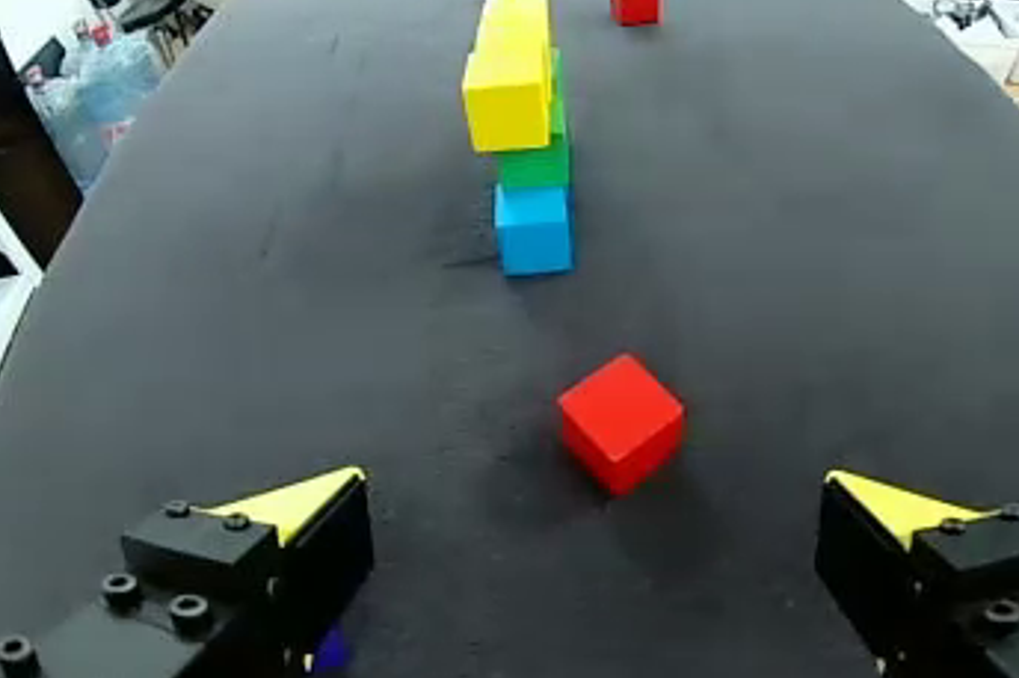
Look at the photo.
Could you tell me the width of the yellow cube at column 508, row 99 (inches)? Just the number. 1.2
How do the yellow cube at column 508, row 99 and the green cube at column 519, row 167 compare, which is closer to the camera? yellow cube
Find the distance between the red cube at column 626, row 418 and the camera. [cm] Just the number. 19.4
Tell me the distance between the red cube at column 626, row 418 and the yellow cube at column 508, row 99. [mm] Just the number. 123
